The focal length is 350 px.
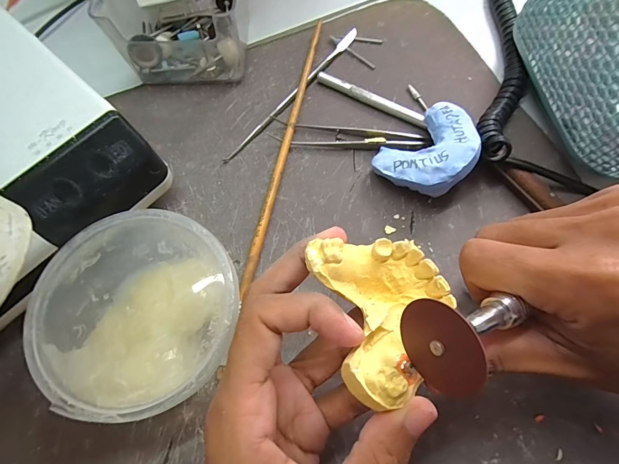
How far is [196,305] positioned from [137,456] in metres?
0.084

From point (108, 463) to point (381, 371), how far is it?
16.2 centimetres

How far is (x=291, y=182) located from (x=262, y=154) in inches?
1.23

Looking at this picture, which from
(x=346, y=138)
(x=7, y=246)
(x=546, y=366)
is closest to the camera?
(x=7, y=246)

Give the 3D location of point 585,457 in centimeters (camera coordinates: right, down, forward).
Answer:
(14.9, 12.1, 18.9)

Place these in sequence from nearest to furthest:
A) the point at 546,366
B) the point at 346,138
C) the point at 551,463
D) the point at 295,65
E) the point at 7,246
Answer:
the point at 7,246 < the point at 546,366 < the point at 551,463 < the point at 346,138 < the point at 295,65

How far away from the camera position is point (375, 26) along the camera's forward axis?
30.1 cm

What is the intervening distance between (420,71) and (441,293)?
209 millimetres

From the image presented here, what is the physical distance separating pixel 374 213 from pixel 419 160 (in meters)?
0.044

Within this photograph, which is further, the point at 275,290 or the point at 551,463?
the point at 551,463

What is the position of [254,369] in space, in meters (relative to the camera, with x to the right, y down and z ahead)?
(-0.020, 0.050, 0.128)

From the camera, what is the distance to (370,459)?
124 millimetres

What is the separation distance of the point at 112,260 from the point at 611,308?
0.714 feet

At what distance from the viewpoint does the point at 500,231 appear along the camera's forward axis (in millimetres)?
157

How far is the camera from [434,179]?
0.219 m

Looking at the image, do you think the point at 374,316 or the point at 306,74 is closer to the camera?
the point at 374,316

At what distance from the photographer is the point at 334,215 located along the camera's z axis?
24.0 cm

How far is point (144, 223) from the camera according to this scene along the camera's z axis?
0.639 feet

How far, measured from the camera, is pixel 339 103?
0.274 m

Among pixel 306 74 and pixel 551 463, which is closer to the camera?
pixel 551 463

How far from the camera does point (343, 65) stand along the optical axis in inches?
11.24

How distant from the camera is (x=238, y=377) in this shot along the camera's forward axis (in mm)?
126

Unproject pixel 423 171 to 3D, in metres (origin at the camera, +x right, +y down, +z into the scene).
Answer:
(0.072, -0.038, 0.221)
